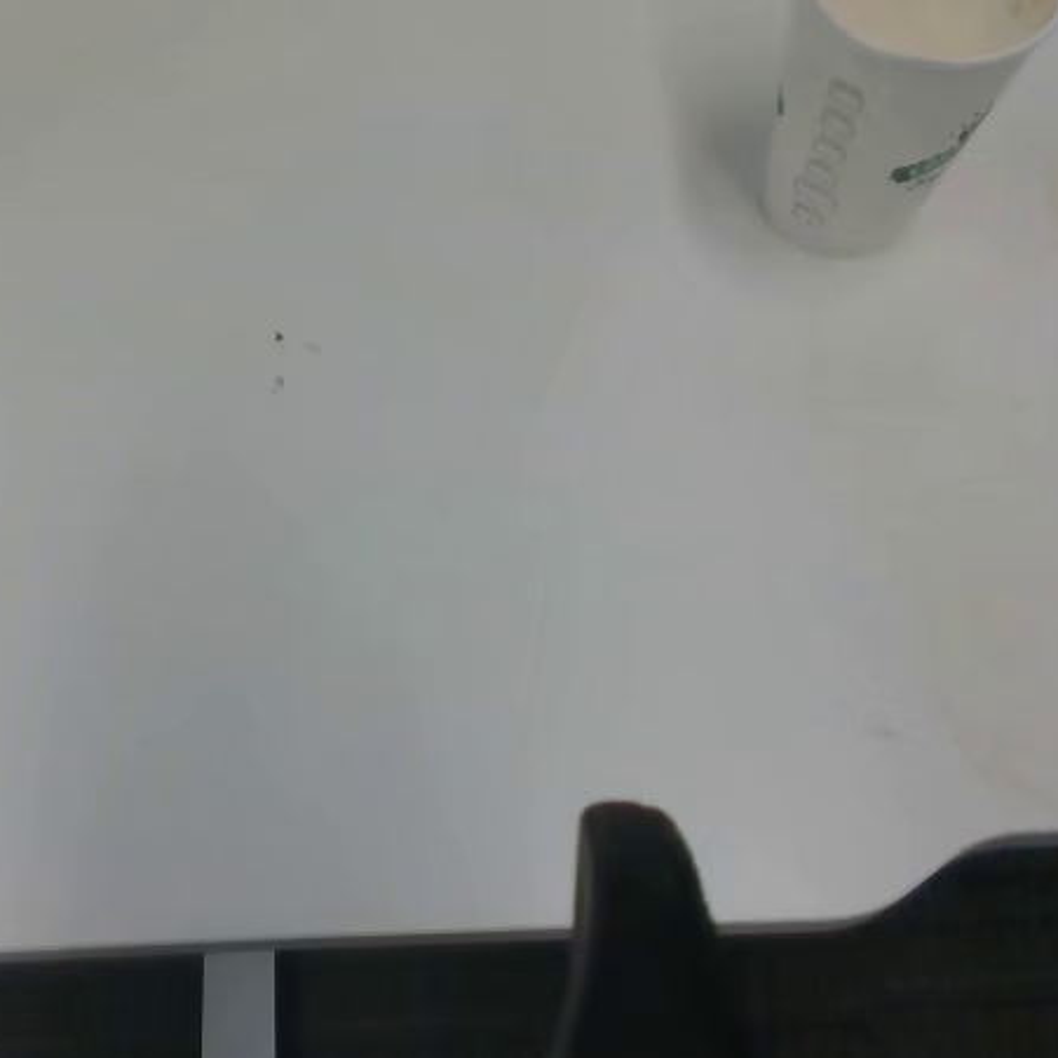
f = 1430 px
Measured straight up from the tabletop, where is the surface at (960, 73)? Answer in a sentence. It's 4.6 in up.
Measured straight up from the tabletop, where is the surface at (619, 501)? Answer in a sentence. It's 0.0 in up.
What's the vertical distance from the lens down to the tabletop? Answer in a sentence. The camera is at 18.7 in.
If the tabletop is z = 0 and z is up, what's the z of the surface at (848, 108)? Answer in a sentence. Its height is 3.5 in.
